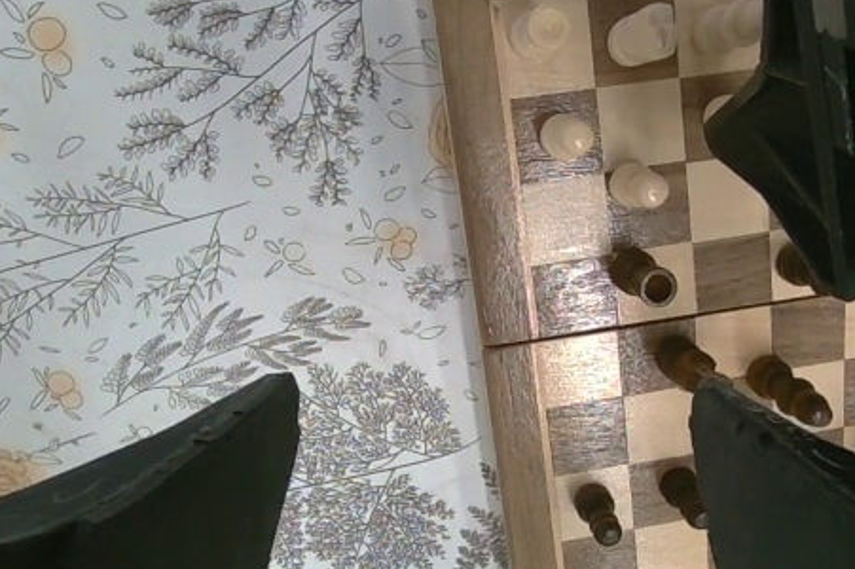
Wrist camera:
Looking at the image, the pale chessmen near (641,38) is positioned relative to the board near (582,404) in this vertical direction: up.
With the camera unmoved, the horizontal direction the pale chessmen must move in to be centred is left.
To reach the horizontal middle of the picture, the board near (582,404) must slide left.
